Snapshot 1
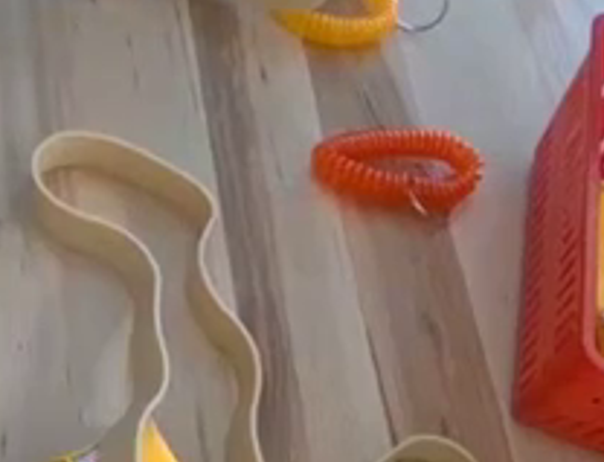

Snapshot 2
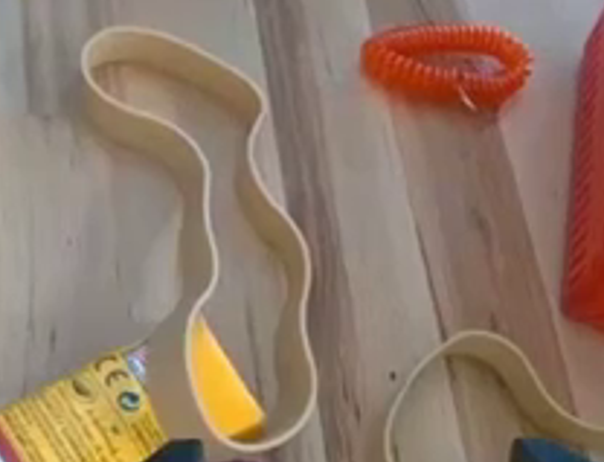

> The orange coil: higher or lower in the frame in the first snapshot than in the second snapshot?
Lower
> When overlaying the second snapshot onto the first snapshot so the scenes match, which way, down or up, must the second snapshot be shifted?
Down
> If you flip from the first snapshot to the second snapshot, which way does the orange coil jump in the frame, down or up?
Up
